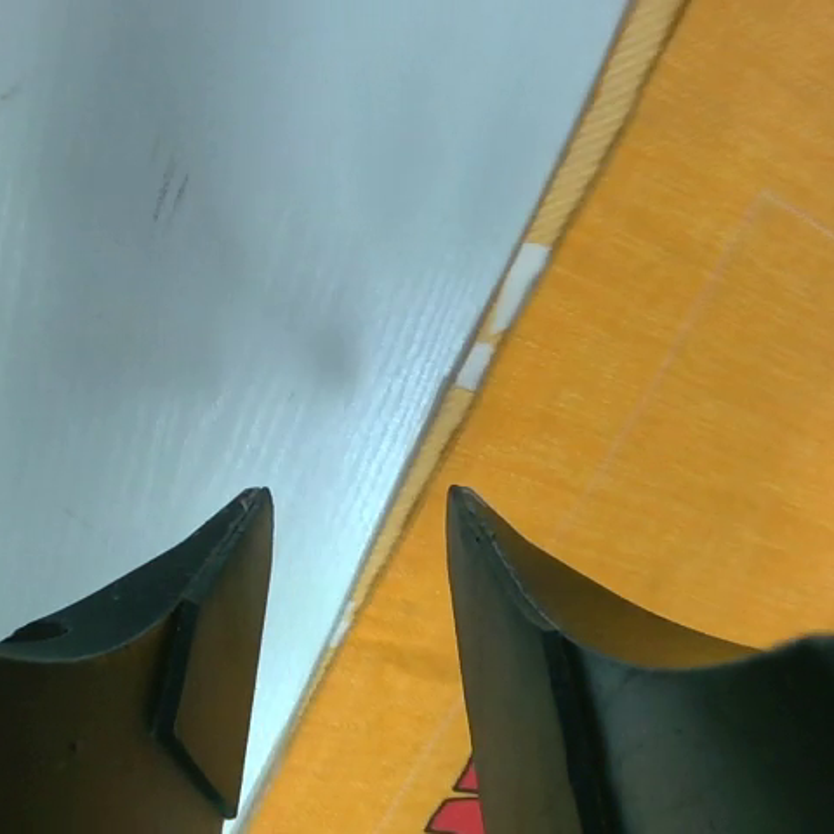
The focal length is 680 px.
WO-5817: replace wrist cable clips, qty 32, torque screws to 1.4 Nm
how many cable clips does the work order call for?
32 clips
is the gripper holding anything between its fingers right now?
No, there's nothing gripped between the fingers.
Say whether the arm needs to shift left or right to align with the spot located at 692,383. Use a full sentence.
Measured against the claw, the spot located at 692,383 lies right.
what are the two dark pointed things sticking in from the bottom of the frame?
gripper fingers
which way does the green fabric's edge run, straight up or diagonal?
diagonal, but the fabric is orange, not green
